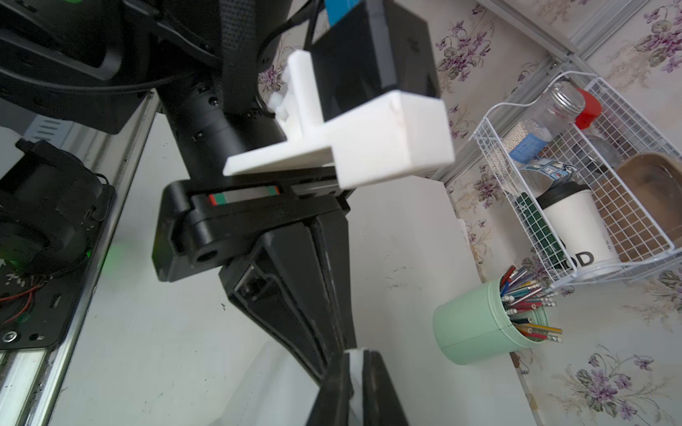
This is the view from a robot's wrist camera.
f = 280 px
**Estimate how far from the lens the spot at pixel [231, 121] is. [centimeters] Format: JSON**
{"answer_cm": 14.8}

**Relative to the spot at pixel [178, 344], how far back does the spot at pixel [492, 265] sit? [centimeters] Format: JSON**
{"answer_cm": 32.2}

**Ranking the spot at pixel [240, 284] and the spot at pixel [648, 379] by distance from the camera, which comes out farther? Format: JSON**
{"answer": "spot at pixel [648, 379]"}

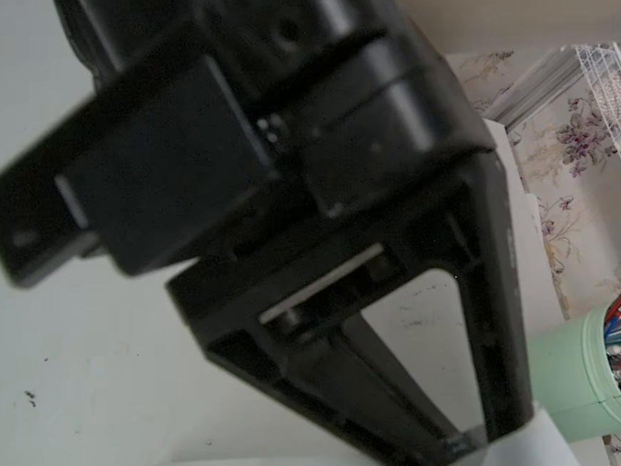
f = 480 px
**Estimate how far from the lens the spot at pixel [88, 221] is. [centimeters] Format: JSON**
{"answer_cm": 7.7}

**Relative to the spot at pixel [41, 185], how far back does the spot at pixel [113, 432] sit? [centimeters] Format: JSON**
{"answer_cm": 27.1}

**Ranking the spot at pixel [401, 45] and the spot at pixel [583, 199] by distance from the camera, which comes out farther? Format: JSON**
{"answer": "spot at pixel [583, 199]"}

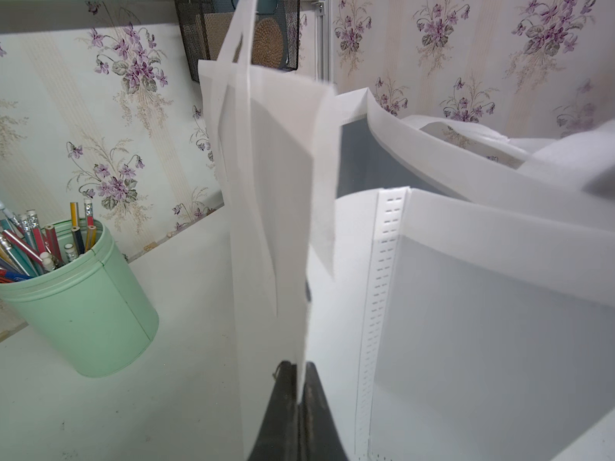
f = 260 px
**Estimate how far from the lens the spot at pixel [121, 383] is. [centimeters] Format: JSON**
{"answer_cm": 30.9}

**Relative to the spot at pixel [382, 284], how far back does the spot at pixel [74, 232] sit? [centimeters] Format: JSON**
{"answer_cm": 11.6}

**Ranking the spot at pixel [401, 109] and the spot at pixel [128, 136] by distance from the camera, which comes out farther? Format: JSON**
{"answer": "spot at pixel [401, 109]"}

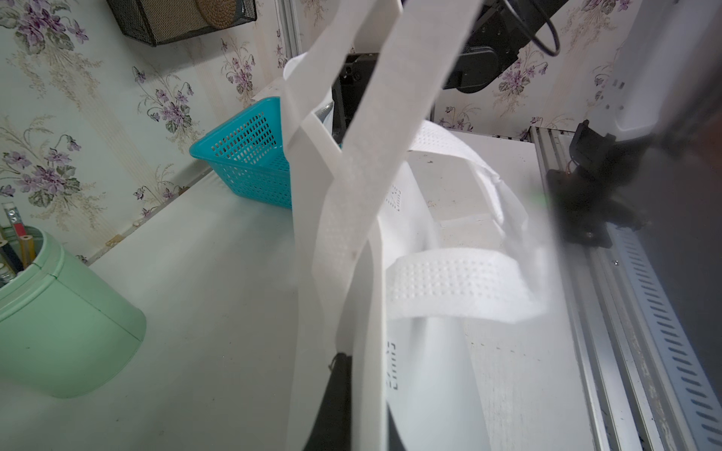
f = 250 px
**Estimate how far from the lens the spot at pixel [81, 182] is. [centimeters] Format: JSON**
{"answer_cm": 41.6}

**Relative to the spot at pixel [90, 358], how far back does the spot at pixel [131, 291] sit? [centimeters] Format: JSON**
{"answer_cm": 10.4}

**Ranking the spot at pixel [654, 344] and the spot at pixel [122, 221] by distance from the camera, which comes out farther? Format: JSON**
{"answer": "spot at pixel [122, 221]"}

